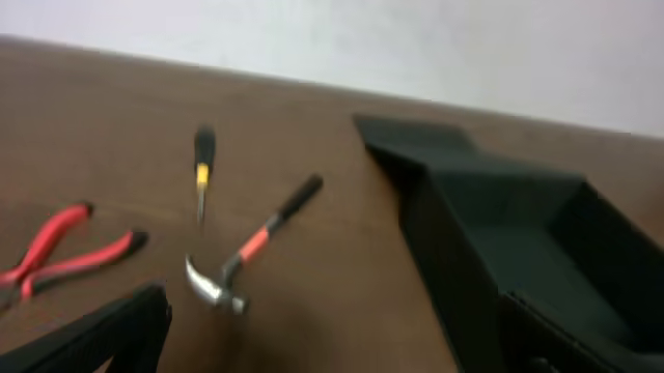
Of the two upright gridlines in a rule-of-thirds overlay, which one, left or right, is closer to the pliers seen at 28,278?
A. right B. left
B
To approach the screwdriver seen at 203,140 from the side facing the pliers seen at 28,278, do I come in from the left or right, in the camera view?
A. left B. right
A
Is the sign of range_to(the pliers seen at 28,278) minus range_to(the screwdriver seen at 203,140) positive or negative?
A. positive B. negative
B
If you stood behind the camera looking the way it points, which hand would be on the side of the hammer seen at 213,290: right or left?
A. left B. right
A
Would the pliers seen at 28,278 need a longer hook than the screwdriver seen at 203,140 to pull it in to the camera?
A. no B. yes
A
